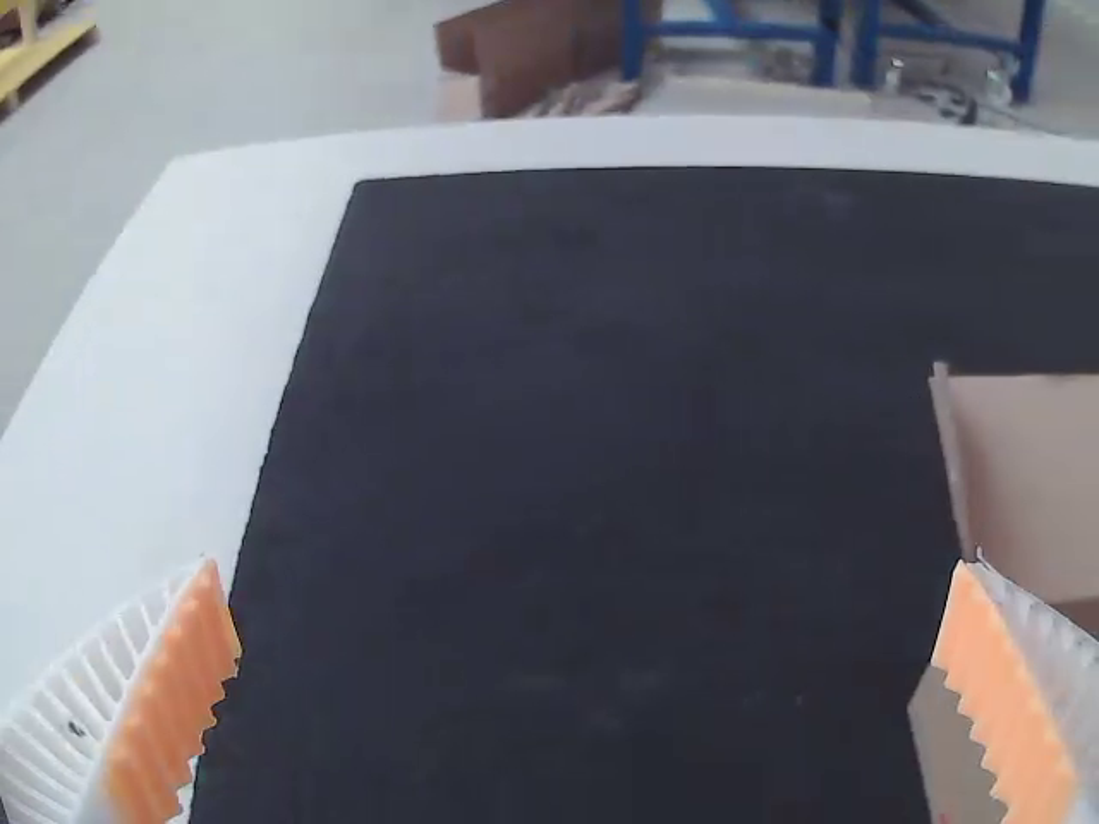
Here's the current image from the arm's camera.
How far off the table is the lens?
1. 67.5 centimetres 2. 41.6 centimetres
2

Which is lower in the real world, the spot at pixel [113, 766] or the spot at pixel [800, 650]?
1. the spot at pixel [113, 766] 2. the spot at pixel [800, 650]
2

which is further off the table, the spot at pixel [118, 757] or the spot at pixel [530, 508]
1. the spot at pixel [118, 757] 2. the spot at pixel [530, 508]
1

